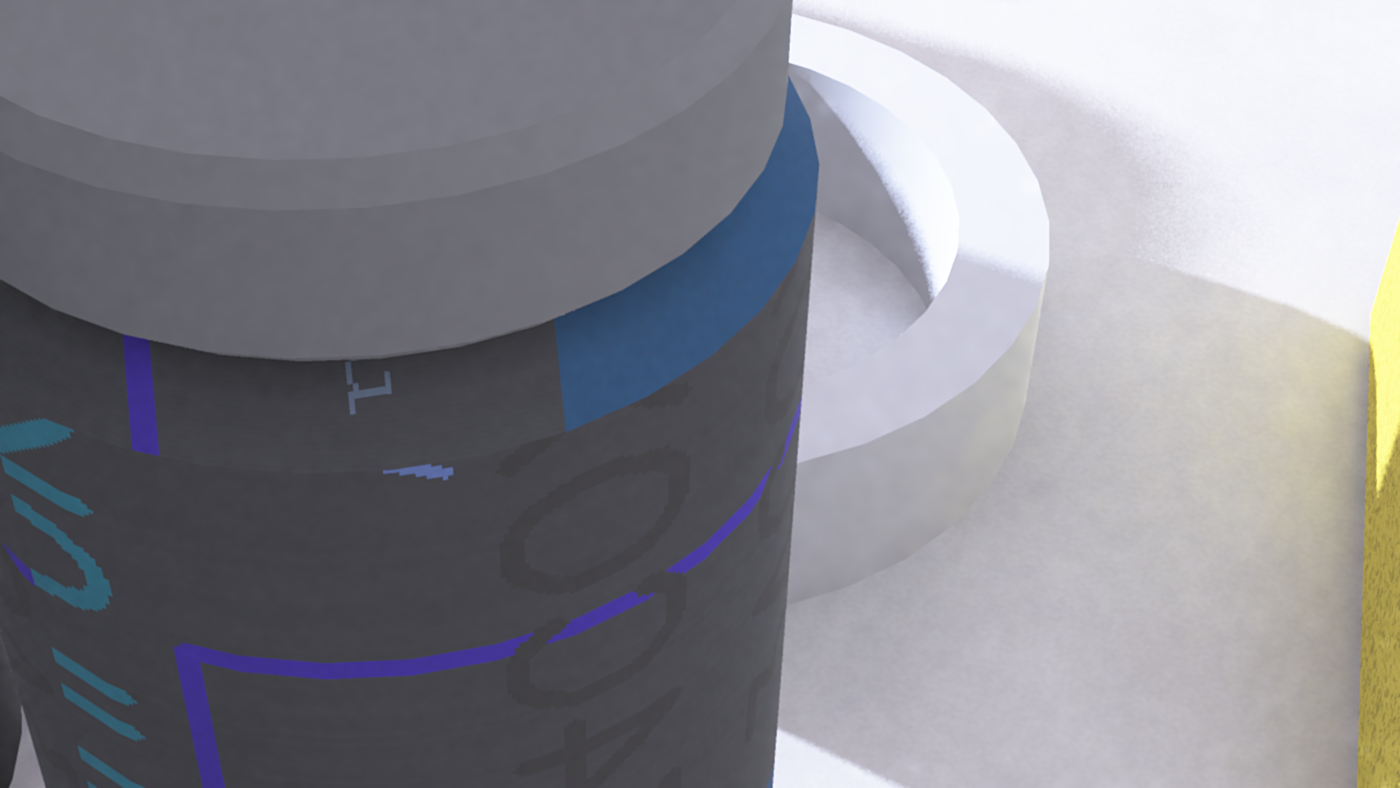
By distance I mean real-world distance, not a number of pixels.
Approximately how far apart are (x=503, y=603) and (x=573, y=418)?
1.5 cm

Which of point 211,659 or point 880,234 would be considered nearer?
point 211,659

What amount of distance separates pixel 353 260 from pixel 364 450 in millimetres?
13

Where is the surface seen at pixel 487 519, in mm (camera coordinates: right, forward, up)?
(-13, 138, -8)

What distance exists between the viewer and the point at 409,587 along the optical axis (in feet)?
0.460

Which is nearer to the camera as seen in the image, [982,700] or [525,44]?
[525,44]

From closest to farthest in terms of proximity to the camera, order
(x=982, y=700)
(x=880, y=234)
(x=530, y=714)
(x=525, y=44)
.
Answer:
(x=525, y=44), (x=530, y=714), (x=982, y=700), (x=880, y=234)

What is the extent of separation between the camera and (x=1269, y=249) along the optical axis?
0.319 m

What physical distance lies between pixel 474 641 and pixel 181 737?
24mm

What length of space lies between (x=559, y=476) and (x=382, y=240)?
0.071 feet

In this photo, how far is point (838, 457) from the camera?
25.2 cm

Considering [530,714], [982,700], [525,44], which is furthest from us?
[982,700]

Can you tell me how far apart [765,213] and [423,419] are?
29mm

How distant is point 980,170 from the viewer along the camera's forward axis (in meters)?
0.291

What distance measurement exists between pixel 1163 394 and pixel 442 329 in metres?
0.183

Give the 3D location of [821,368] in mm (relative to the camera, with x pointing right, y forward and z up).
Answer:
(16, 298, 3)

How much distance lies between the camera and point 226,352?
130 mm

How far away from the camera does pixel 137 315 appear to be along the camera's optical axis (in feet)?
0.425

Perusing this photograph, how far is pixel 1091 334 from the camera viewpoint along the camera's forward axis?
30.4 centimetres

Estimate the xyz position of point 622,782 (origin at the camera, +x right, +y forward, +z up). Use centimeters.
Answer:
(-0.6, 16.3, -2.9)

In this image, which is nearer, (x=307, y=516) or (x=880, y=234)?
(x=307, y=516)

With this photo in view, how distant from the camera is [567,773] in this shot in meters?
0.158

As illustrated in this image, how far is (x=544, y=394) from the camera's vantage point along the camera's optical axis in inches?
5.34
